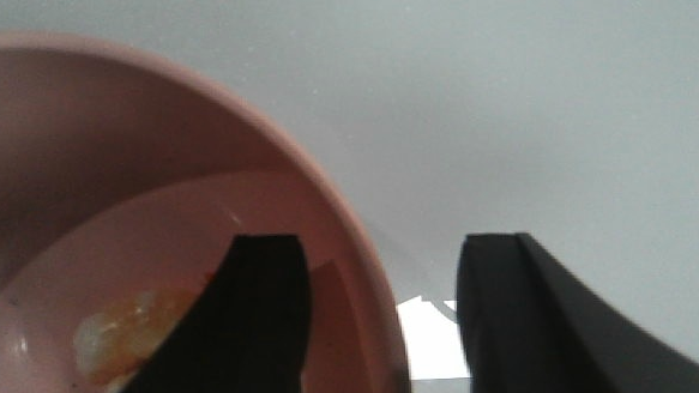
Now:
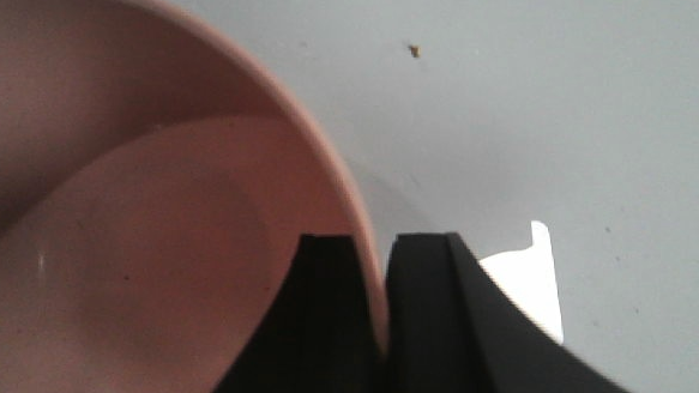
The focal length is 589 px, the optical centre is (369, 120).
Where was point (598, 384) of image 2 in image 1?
on the gripper
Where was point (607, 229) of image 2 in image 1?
hidden
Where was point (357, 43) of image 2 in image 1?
[327, 162]
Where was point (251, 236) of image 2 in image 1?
hidden
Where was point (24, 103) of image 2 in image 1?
out of view
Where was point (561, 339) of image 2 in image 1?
out of view
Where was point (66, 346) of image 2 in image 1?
out of view
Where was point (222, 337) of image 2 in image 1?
out of view
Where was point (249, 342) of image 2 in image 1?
on the gripper
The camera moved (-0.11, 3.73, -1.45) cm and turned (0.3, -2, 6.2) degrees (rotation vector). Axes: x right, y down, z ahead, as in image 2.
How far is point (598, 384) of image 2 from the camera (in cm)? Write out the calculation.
In image 1: it moves with the camera, so can't triangulate
Depth by eye ≈ 7.0 cm
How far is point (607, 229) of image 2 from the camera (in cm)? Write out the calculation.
In image 1: hidden, so can't triangulate
Depth by eye ≈ 18.5 cm
